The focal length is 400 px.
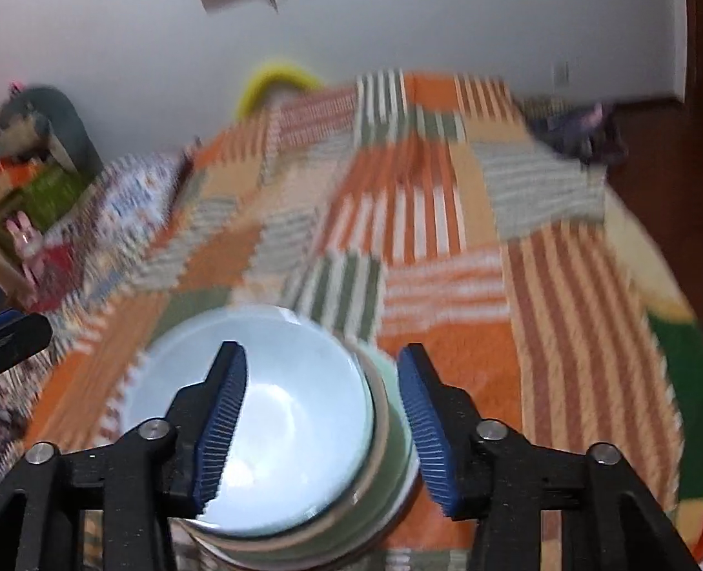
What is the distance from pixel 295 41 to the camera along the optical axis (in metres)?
1.324

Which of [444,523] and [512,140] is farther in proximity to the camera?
[512,140]

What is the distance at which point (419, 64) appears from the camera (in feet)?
4.688

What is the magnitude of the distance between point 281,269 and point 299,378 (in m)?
0.214

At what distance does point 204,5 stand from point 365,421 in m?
1.586

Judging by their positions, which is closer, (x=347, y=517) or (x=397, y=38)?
(x=347, y=517)

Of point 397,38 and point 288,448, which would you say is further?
point 397,38

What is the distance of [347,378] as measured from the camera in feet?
0.768

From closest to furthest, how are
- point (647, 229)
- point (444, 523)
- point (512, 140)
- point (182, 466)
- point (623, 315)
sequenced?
1. point (182, 466)
2. point (444, 523)
3. point (623, 315)
4. point (512, 140)
5. point (647, 229)

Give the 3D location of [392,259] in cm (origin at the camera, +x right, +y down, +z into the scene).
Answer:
(4.3, -2.7, 41.2)

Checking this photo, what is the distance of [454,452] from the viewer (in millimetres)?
75

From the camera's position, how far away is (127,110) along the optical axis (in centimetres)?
141.6

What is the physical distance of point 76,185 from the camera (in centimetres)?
141.1

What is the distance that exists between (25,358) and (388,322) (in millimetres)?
281

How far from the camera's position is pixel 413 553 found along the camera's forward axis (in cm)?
20.2

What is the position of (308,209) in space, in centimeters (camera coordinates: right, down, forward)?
(-5.8, -10.2, 53.0)

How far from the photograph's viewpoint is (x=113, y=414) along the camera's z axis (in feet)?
1.202

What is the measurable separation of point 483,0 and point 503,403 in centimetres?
160.8

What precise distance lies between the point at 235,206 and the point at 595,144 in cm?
136.7

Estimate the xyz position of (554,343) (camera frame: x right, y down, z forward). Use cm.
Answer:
(15.7, 4.7, 28.0)

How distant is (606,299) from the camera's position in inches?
11.60

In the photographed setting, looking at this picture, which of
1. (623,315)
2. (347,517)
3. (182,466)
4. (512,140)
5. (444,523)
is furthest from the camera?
(512,140)

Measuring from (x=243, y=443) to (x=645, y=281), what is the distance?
0.382m
